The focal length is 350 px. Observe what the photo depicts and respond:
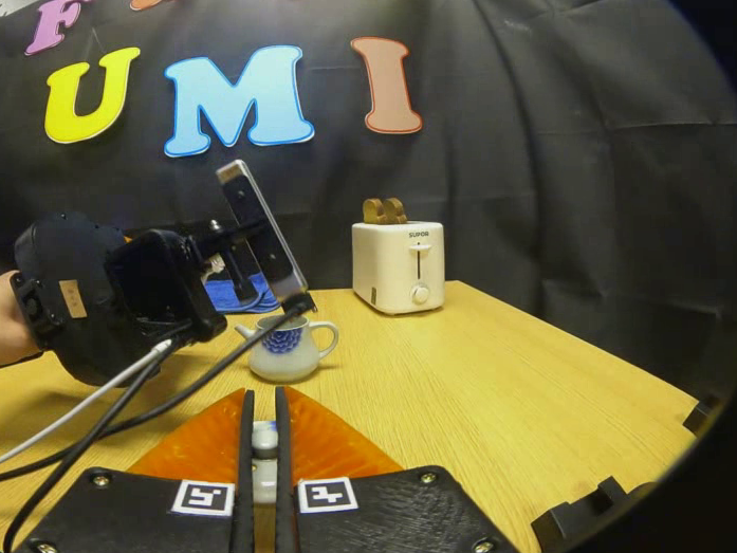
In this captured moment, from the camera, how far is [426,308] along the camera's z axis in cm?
30.1

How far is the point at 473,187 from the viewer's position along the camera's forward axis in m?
0.41

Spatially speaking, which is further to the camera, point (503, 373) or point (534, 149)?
point (534, 149)

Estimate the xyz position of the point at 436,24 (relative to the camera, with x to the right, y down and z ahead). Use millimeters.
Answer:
(149, -419, 379)

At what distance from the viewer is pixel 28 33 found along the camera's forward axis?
22.4 centimetres

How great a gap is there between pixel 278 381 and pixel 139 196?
0.33m

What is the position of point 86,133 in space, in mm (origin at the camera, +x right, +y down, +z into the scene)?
(-362, -218, 291)

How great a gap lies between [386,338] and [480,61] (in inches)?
17.93

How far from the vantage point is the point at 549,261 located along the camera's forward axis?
1.279ft

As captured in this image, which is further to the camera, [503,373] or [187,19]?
[187,19]

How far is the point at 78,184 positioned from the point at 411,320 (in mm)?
450

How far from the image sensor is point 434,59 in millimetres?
385

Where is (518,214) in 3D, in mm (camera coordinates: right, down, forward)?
(200, -82, 402)

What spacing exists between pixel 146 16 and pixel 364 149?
45.9cm

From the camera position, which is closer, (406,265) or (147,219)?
(406,265)

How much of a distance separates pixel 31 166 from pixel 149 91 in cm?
22.9

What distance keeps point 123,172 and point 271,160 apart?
196mm

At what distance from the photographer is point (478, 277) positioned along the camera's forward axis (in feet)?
1.39

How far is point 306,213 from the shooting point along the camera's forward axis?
37.9cm

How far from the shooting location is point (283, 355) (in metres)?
0.18

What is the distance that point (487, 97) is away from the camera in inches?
15.59
